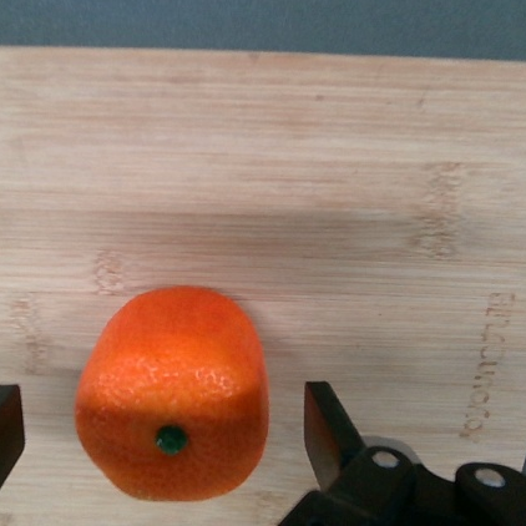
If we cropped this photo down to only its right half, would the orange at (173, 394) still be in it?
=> no
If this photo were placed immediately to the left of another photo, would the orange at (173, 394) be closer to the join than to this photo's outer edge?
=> no
